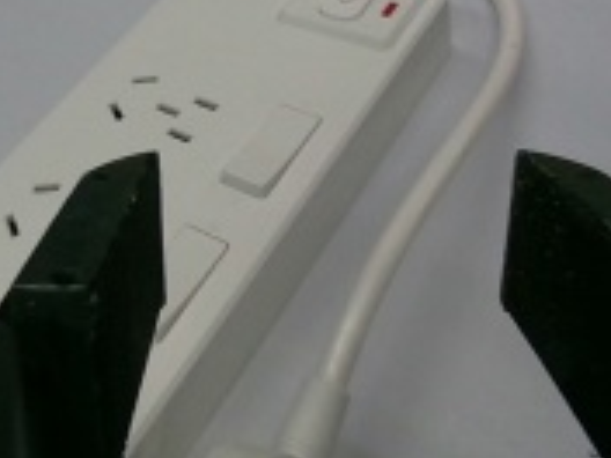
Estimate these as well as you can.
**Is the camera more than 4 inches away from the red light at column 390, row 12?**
yes

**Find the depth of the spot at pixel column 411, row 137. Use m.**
0.225

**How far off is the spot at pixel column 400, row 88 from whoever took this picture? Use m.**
0.215

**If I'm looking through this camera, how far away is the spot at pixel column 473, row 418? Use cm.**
17.7

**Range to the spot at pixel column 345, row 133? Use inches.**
7.8

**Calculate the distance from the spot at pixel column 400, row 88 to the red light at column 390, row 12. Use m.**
0.023

